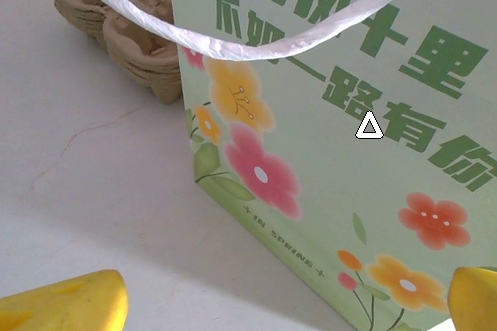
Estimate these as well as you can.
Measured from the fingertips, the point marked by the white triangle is 3 inches away.
